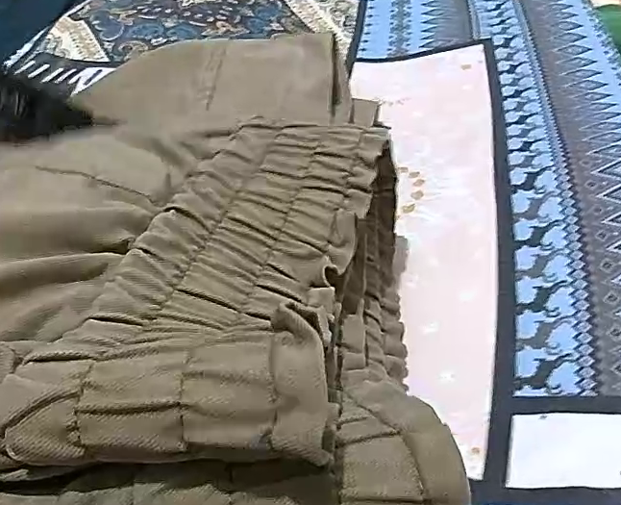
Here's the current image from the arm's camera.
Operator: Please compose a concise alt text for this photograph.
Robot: A brown garment with a gathered band rests on colourful patterned textiles.
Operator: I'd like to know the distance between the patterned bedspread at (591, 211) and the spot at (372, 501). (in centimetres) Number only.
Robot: 18
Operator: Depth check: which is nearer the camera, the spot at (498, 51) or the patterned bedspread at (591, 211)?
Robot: patterned bedspread at (591, 211)
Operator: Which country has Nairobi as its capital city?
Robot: Kenya
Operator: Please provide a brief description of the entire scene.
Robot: A khaki-brown garment with a gathered, elasticated band lies bunched up in the foreground. Beneath and beyond it are patterned textiles, including a blue and grey section with geometric motifs and a pale pink panel edged in black. An ornate floral fabric or rug is visible at the top of the view.
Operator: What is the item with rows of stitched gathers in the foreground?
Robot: A garment with an elasticated band
